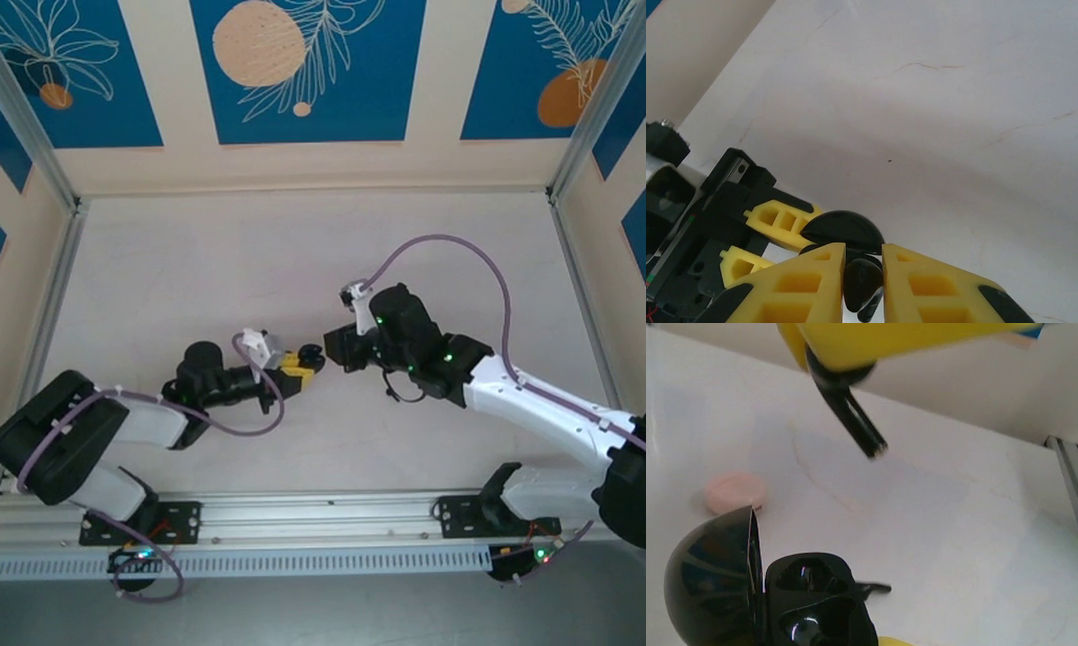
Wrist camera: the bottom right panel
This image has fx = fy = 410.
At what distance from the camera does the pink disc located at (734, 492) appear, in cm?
31.5 cm
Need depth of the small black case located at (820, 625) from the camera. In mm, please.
83 mm
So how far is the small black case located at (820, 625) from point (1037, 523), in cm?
38.8 cm
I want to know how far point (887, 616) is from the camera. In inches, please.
10.7 in
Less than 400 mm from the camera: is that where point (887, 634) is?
yes
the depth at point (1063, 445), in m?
0.648 m
